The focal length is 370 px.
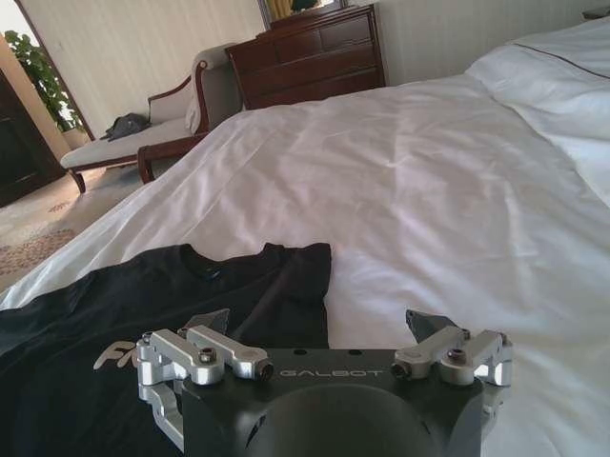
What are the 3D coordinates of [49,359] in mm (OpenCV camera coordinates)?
(-331, 168, 486)

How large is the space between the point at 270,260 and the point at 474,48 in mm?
3120

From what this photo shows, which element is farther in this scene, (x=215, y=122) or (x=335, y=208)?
(x=215, y=122)

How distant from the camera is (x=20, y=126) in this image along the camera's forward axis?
4211 mm

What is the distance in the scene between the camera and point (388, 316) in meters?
0.428

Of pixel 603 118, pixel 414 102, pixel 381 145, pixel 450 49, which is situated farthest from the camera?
pixel 450 49

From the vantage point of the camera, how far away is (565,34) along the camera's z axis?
1070 mm

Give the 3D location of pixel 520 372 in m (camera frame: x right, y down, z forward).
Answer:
(0.190, 0.122, 0.319)

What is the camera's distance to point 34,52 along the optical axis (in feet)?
14.422

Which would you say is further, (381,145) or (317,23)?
(317,23)

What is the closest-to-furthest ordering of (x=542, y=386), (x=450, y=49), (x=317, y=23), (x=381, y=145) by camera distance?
(x=542, y=386), (x=381, y=145), (x=317, y=23), (x=450, y=49)

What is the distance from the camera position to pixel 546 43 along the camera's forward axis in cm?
100.4

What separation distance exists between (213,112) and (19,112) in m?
2.792

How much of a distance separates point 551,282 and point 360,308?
0.682 ft

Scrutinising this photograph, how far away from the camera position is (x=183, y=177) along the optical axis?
1070 mm

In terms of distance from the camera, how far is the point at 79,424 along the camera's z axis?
387 millimetres

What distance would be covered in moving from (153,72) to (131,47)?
11.67 inches

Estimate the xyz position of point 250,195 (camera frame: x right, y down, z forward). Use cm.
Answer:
(-10.7, -7.7, 79.1)

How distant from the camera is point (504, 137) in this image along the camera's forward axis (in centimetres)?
70.8

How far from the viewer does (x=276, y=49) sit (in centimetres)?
281.6

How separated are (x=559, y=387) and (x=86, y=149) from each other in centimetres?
400.6

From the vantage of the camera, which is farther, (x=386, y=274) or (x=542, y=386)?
(x=386, y=274)

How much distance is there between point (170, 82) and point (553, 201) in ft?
12.473
